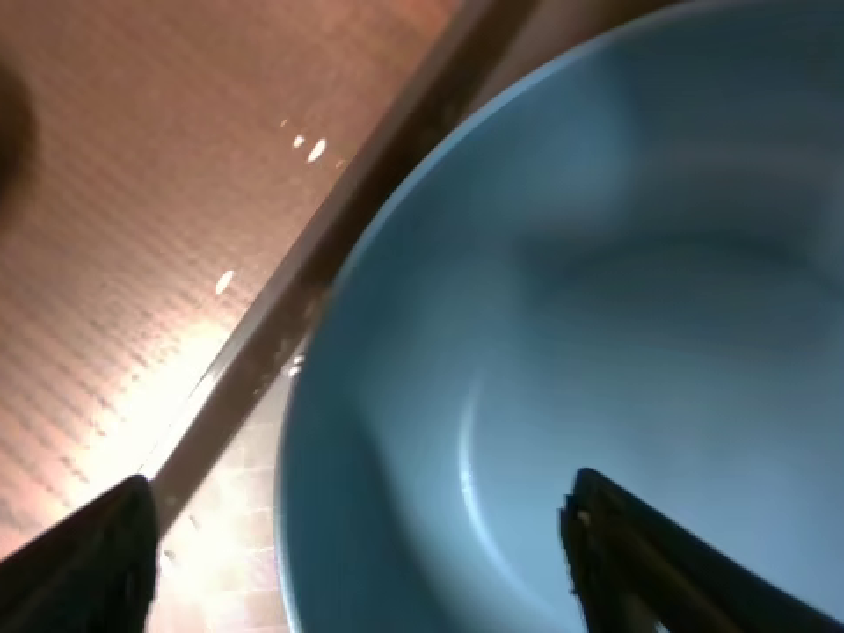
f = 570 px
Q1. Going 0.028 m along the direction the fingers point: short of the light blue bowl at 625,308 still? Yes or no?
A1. Yes.

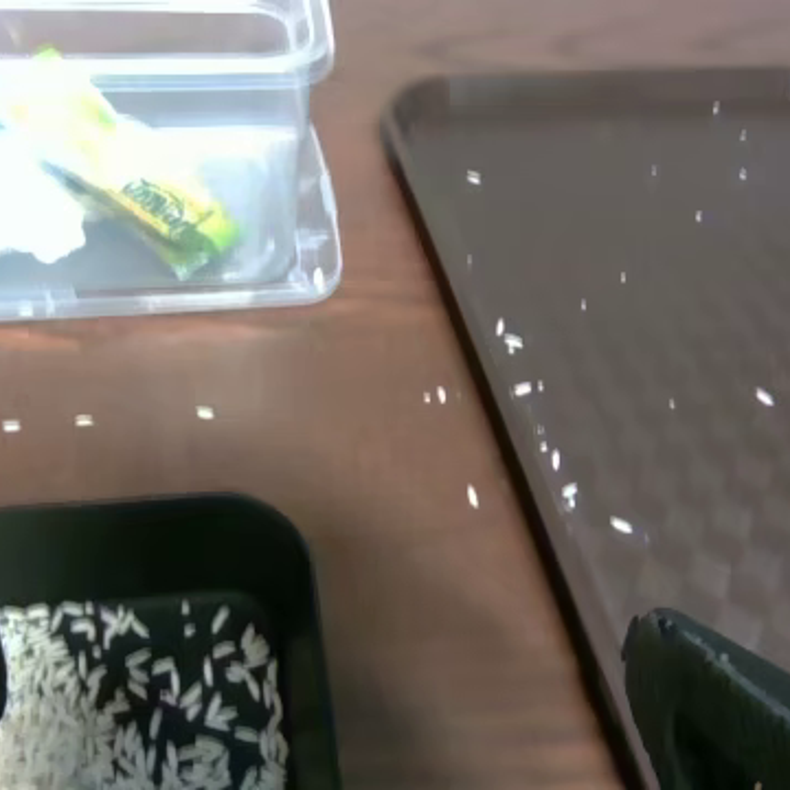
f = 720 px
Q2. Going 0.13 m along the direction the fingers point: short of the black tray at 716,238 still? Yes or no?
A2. Yes.

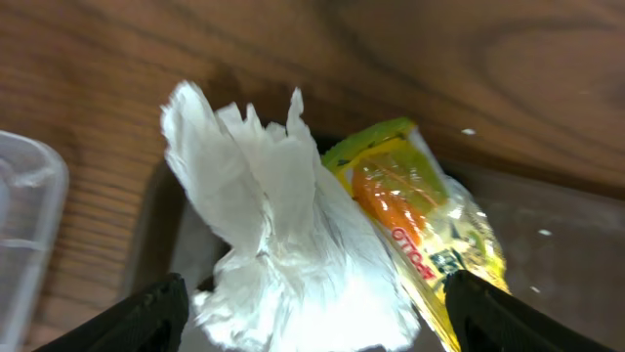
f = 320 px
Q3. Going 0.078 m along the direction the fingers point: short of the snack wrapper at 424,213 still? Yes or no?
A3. No.

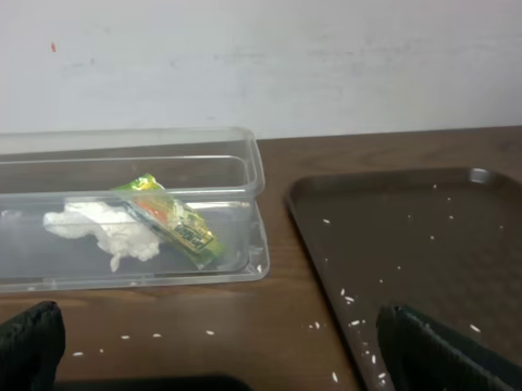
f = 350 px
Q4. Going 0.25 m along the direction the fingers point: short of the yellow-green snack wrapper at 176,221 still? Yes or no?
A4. No.

